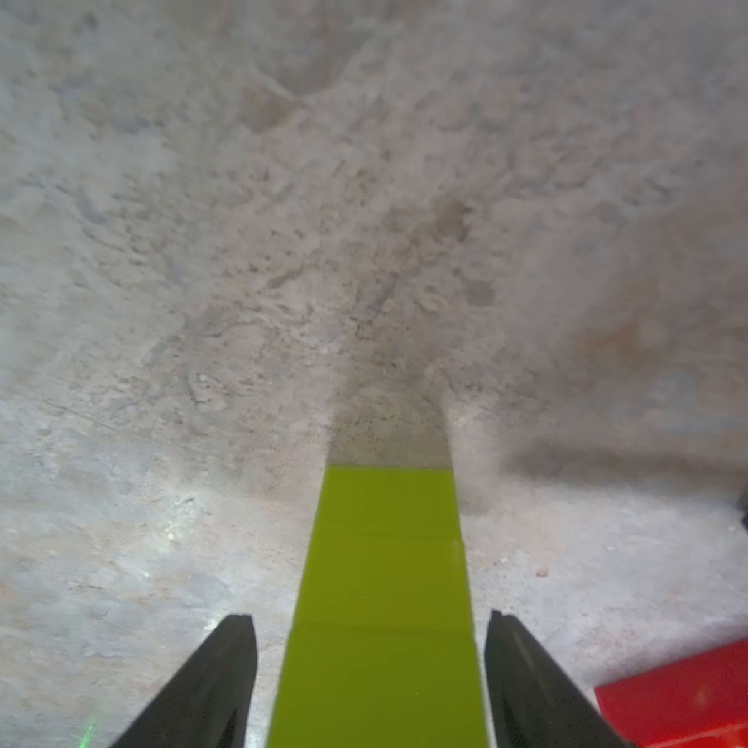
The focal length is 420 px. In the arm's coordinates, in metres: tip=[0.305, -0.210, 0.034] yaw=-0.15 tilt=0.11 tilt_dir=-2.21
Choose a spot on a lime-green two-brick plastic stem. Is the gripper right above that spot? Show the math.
Lime-green two-brick plastic stem: at (383, 671)
Spot straight below the gripper: (377, 545)
Offset right in the image ≈ 0.003 m
Offset up in the image ≈ 0.023 m, after correcting for the viewing angle (in raw pixels, the point is below the landing spot)
Image right, in the arm's axes = (cos(yaw), sin(yaw)) = (cos(-0.15), sin(-0.15)) = (0.989, -0.149)
Image up, in the arm's axes = (-sin(yaw), cos(yaw)) = (0.149, 0.989)
Move = offset right × image right + offset up × image up = 0.003 × (0.989, -0.149) + 0.023 × (0.149, 0.989) = (0.006, 0.022) m
Goal = tip + move = (0.305, -0.210) + (0.006, 0.022) = (0.311, -0.188) m
Distance to move = √(0.006² + 0.022²) = 0.023 m
Lined up (within 0.02 m)? 0.023 ≥ 0.02, so no
